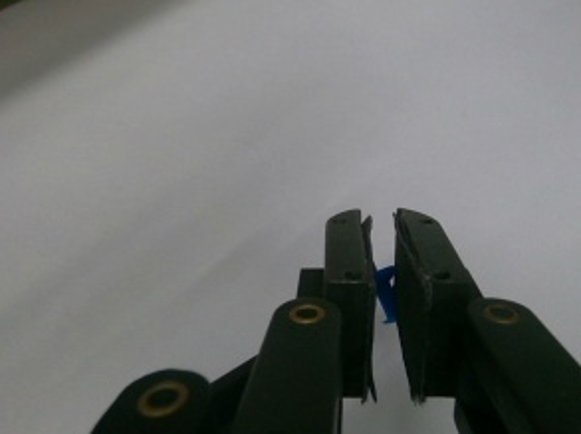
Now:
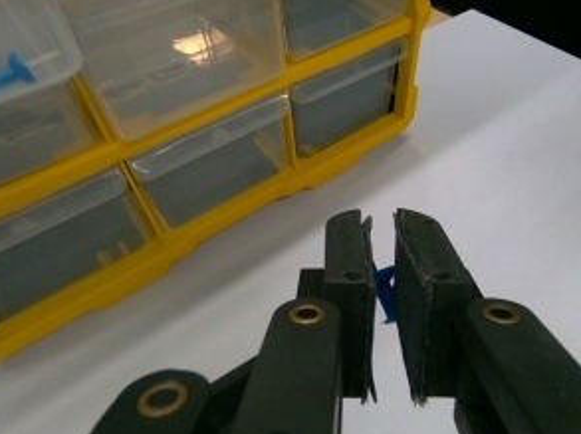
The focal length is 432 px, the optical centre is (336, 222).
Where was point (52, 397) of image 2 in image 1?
out of view
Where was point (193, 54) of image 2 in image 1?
out of view
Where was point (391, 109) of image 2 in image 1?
out of view
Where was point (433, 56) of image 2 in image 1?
out of view
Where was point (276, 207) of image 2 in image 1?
[31, 9]
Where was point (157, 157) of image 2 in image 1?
out of view
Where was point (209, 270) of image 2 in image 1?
out of view
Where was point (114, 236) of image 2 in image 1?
out of view
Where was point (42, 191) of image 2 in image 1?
out of view
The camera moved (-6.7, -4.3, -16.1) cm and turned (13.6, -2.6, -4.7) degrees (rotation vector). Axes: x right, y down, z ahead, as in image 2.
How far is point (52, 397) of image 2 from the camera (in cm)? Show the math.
Same point in image 1: out of view, so can't triangulate
Depth ≈ 27.2 cm
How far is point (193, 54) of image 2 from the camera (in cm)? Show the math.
Same point in image 1: out of view, so can't triangulate
Depth ≈ 24.3 cm
